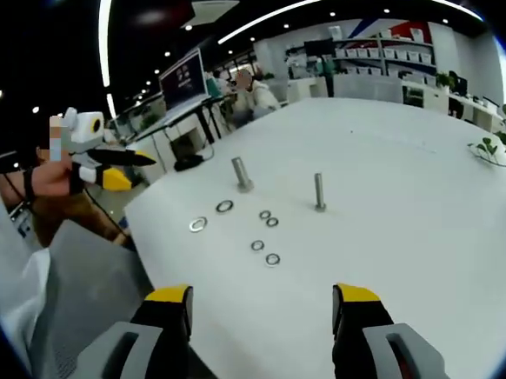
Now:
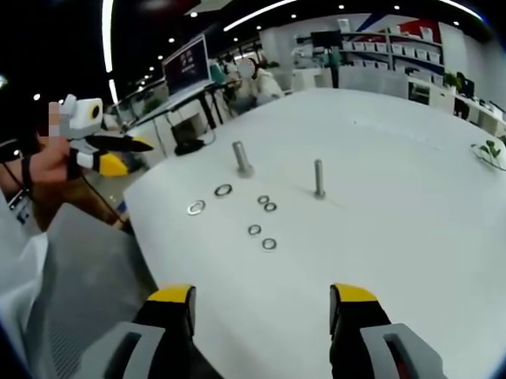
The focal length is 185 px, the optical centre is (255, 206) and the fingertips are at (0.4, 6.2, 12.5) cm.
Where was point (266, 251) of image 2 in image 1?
[269, 266]
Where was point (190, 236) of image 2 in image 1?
[193, 252]
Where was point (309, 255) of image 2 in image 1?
[312, 269]
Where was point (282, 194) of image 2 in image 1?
[284, 208]
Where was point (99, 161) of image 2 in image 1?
[102, 175]
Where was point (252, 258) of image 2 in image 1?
[256, 274]
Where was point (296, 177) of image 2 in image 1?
[296, 191]
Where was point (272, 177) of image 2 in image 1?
[273, 192]
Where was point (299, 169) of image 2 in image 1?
[299, 182]
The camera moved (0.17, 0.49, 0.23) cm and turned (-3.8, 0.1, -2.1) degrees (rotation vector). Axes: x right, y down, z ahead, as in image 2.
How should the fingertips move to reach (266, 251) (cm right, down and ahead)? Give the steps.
Same point in image 1: (269, 266)
Lens distortion: small
With the camera's turn undone = (269, 266) rotated by (3.8, -0.1, 2.1) degrees = (266, 253)
Disparity in y = 253 − 251 = 2 px, too small to triangulate
Depth by eye ≈ 22.1 cm
Right of the camera = (x − centre x) × depth ÷ focal length = (266 − 255) × 22.1 ÷ 185 = 1.3 cm
Down from the camera = (y − centre y) × depth ÷ focal length = (251 − 206) × 22.1 ÷ 185 = 5.4 cm
From the fingertips = (right, down, depth) − fingertips = (1.3, 5.4, 22.1) − (0.4, 6.2, 12.5) = (0.9, -0.8, 9.6) cm
Would the fingertips close on that exact spot? no
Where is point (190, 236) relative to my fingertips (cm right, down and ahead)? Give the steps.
Same point in image 1: (193, 252)
Lens distortion: small
With the camera's turn undone = (193, 252) rotated by (3.8, -0.1, 2.1) degrees = (192, 237)
Disparity in x = 192 − 190 = 2 px, too small to triangulate
Depth by eye ≈ 27.3 cm
Right of the camera ≈ -10.1 cm
Down from the camera ≈ 4.6 cm
From the fingertips = (right, down, depth) − fingertips = (-10.1, 4.6, 27.3) − (0.4, 6.2, 12.5) = (-10.5, -1.6, 14.8) cm
Would the fingertips close on that exact spot? no
